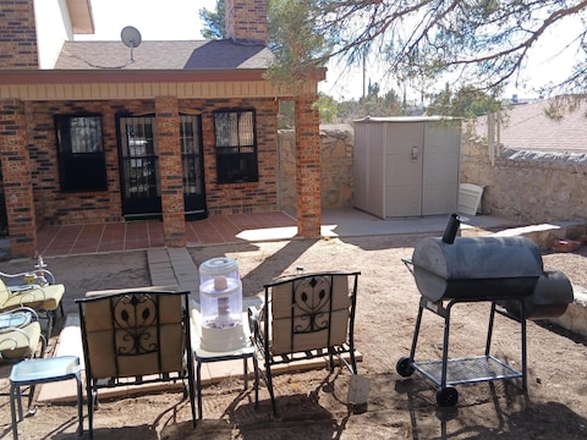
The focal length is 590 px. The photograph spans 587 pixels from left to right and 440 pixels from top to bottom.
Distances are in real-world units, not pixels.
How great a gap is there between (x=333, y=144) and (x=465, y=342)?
9.01 meters

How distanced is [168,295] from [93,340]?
0.57 m

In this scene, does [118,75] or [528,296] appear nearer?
[528,296]

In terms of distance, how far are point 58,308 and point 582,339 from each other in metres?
5.51

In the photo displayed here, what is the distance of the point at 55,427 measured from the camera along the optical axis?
4134 mm

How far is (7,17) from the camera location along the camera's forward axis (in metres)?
11.0

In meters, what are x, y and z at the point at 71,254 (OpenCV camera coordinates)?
(-3.66, 0.57, 9.64)

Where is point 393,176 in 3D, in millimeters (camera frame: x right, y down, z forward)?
(2094, -914, 12445)

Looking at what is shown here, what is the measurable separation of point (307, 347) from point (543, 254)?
591cm

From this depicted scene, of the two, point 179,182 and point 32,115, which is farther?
point 32,115

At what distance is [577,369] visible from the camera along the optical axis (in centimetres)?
502

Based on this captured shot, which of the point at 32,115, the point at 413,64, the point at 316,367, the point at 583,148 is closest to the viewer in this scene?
the point at 316,367

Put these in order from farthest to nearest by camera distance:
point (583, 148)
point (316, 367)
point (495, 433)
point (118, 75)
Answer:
point (583, 148) > point (118, 75) > point (316, 367) > point (495, 433)

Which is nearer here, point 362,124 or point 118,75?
point 118,75

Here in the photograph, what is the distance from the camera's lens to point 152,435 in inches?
157

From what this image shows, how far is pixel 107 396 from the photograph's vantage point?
462cm

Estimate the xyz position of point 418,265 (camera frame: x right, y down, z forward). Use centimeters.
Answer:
(100, 37, 474)

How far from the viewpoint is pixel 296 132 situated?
10.4 m

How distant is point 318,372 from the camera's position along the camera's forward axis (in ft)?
16.7

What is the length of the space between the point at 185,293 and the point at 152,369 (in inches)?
23.6

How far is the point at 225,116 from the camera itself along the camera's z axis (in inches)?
515

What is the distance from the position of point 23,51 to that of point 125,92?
316 cm

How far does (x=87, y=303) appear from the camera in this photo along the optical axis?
3.80 meters
